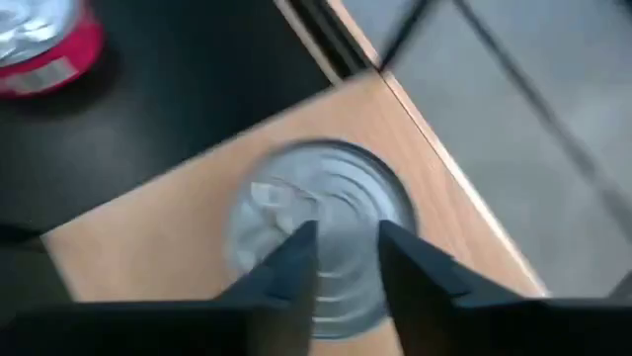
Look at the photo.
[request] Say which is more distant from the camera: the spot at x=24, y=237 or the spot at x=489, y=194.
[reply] the spot at x=489, y=194
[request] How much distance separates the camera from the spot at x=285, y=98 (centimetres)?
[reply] 23.8 centimeters
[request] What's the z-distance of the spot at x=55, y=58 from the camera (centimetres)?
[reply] 18.5 centimeters
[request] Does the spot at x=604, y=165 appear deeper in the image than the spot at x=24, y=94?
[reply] yes
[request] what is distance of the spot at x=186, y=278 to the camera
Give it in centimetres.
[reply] 14.9 centimeters
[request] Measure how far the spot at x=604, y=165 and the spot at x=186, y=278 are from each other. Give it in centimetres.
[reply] 179.0 centimeters
